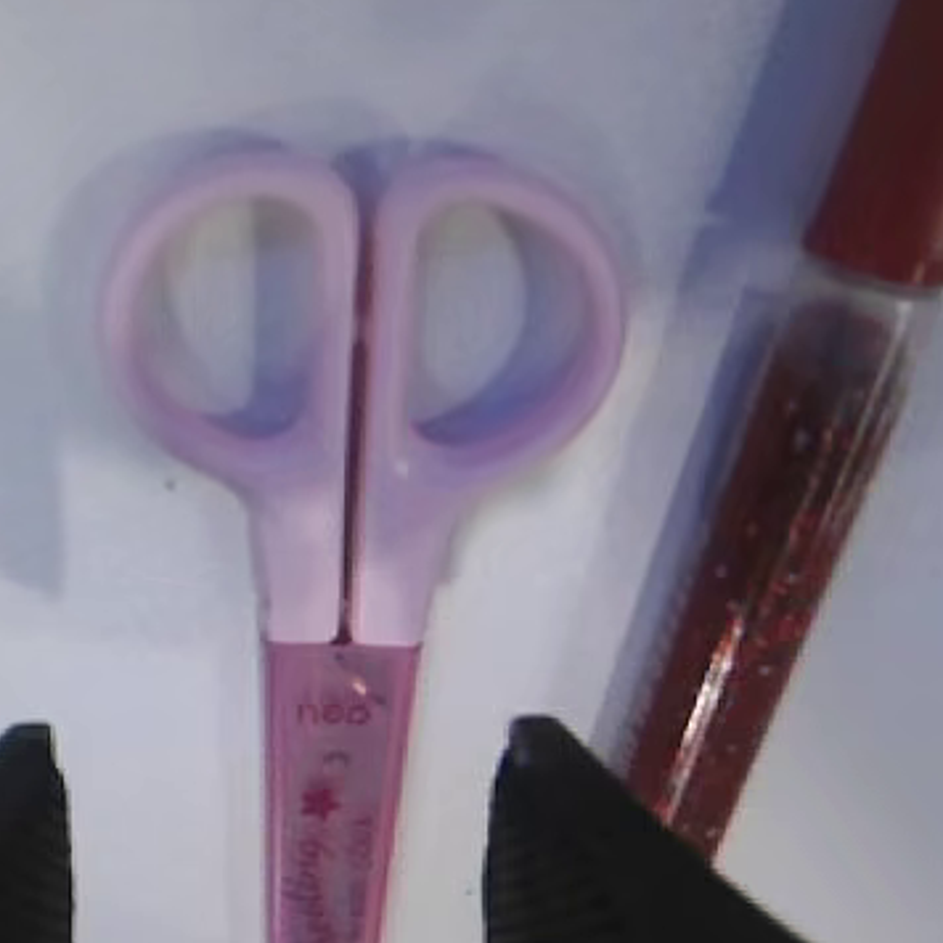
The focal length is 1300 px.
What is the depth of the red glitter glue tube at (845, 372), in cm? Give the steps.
Real size ≈ 1.4 cm
Edge pixels: (769, 343), (905, 396)
Size in pixels = sqrt((905 - 769)^2 + (396 - 343)^2) = 146 px
Distance from the camera = focal length * real size / size in pixels = 1300 * 1.4 / 146 = 12.5 cm
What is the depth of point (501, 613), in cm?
15.2
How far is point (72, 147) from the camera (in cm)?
12.9
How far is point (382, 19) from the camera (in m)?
0.12
